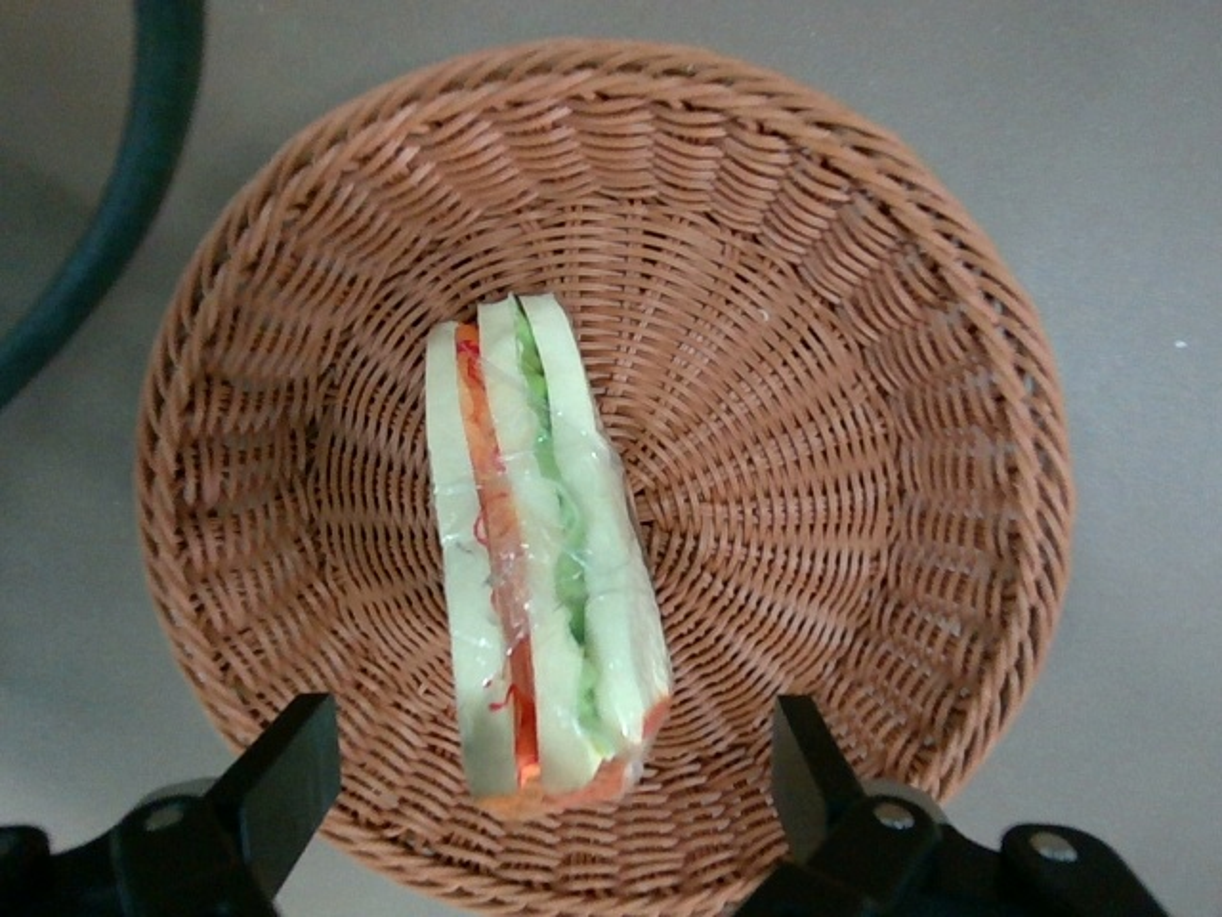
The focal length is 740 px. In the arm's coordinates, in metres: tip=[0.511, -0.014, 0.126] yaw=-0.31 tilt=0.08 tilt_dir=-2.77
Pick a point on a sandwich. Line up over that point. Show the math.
Sandwich: at (545, 575)
Spot straight below the gripper: (564, 691)
Gap right in the image ≈ -0.007 m
Gap up in the image ≈ 0.021 m
Image right, in the arm's axes = (cos(yaw), sin(yaw)) = (cos(-0.31), sin(-0.31)) = (0.952, -0.305)
Image up, in the arm's axes = (-sin(yaw), cos(yaw)) = (0.305, 0.952)
Move = gap right · image right + gap up · image up = -0.007 · (0.952, -0.305) + 0.021 · (0.305, 0.952) = (0.000, 0.022) m
Target = tip + move = (0.511, -0.014) + (0.000, 0.022) = (0.511, 0.008) m
Distance to move = √(0.000² + 0.022²) = 0.022 m
Already lined up (within 0.02 m)? 0.022 ≥ 0.02, so no
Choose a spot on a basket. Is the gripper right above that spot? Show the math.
Basket: at (821, 384)
Spot straight below the gripper: (564, 691)
Gap right in the image ≈ 0.077 m
Gap up in the image ≈ 0.058 m
Image right, in the arm's axes = (cos(yaw), sin(yaw)) = (cos(-0.31), sin(-0.31)) = (0.952, -0.305)
Image up, in the arm's axes = (-sin(yaw), cos(yaw)) = (0.305, 0.952)
Move = gap right · image right + gap up · image up = 0.077 · (0.952, -0.305) + 0.058 · (0.305, 0.952) = (0.091, 0.032) m
Target = tip + move = (0.511, -0.014) + (0.091, 0.032) = (0.602, 0.018) m
Distance to move = √(0.091² + 0.032²) = 0.096 m
Lined up (within 0.02 m)? 0.096 ≥ 0.02, so no
